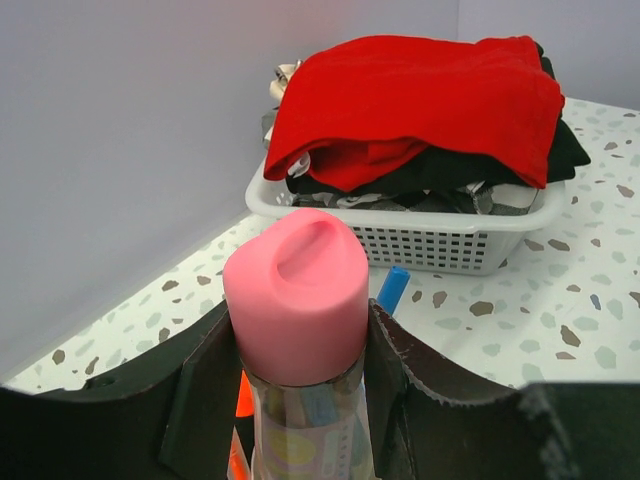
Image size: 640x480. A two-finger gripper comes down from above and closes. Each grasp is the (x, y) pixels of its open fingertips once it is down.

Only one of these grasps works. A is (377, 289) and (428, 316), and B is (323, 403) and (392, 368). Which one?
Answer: A

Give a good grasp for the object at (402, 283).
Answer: [[376, 295], [418, 323]]

